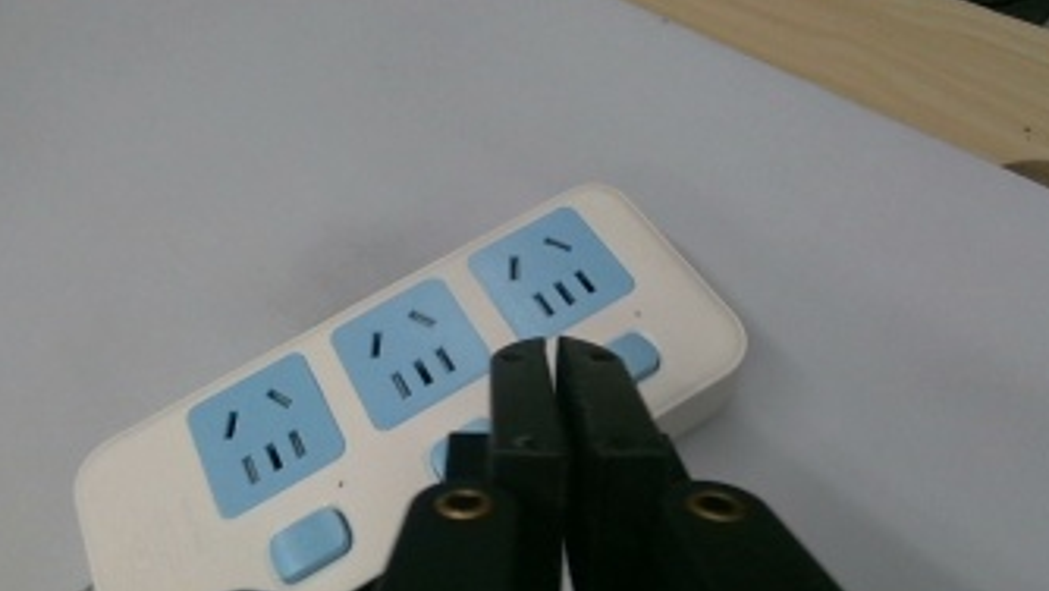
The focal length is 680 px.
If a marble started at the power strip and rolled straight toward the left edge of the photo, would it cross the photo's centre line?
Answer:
no
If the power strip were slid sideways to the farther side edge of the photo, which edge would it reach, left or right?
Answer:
right
